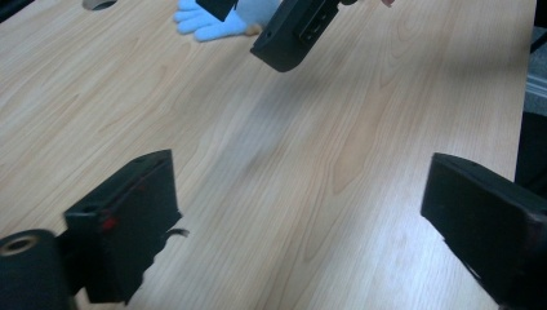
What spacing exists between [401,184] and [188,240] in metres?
0.176

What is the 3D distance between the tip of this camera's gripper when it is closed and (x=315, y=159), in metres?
0.134

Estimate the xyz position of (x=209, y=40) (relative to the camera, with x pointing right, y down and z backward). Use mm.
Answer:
(-75, -135, -329)

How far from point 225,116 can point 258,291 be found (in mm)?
158

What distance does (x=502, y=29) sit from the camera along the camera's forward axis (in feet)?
1.048

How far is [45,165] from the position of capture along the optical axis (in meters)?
0.254

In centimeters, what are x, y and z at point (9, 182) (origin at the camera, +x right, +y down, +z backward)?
(-23.3, 2.4, -24.6)

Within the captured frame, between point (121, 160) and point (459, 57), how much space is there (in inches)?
14.14

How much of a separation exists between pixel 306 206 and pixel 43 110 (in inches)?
11.24

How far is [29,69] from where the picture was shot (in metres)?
0.320

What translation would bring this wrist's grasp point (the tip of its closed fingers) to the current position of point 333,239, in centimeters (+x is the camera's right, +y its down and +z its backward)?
(3.5, 5.6, -9.7)

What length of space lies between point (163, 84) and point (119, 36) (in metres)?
0.109

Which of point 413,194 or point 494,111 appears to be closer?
point 413,194

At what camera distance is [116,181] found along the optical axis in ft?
0.233

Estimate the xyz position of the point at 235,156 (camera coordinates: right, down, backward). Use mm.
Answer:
(-34, 1, -250)

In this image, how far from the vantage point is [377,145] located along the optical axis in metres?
0.250

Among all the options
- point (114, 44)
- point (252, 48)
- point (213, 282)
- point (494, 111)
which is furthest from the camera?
point (114, 44)

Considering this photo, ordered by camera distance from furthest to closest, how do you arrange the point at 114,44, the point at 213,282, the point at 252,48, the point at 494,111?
the point at 114,44, the point at 494,111, the point at 213,282, the point at 252,48

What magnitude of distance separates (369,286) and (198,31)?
1.035ft

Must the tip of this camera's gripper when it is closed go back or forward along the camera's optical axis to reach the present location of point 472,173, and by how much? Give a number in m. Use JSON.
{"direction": "back", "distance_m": 0.037}

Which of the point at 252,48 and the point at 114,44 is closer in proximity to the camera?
the point at 252,48

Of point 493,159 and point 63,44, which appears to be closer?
point 493,159

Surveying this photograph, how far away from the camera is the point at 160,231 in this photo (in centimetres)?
8.0

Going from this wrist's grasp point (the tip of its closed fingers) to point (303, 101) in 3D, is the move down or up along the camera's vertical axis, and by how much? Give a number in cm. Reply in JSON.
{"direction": "up", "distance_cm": 6.1}

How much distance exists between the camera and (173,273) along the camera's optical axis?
0.666ft

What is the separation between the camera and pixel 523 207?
0.199ft

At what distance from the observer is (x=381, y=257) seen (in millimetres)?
202
